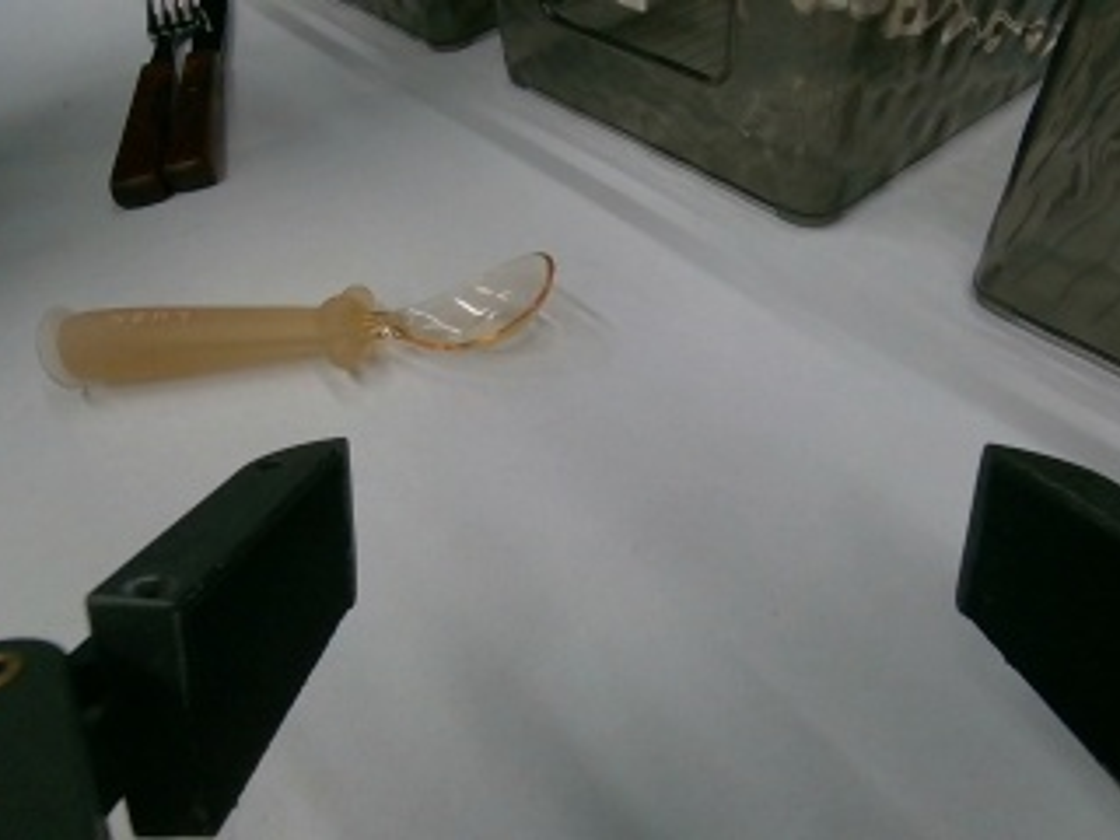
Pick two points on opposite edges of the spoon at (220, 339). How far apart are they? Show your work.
Real size: about 12.8 cm
Edges: (44, 361), (544, 299)
Size in the image = sqrt((544 - 44)^2 + (361 - 299)^2) = 504 px
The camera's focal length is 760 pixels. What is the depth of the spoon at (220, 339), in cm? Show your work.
Depth = focal length * real size / size in the image = 760 * 12.8 / 504 = 19.3 cm
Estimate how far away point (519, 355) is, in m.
0.192
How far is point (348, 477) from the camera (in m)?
0.089
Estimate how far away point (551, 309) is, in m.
0.202
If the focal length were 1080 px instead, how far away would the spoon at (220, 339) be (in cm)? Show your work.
Depth = focal length * real size / size in the image = 1080 * 12.8 / 504 = 27.4 cm
